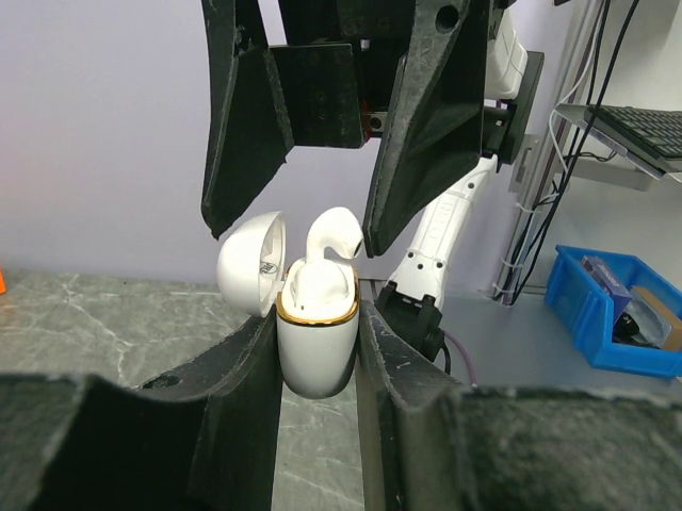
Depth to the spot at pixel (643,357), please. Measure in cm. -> Approximately 62.4 centimetres.
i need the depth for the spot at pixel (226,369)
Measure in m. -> About 0.084 metres.
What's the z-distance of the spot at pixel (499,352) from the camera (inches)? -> 25.8 inches or so.
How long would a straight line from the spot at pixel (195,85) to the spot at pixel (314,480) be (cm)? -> About 57.9 centimetres apart.
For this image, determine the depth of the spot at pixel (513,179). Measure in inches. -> Roughly 28.4 inches.
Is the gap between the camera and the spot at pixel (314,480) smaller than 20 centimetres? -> No
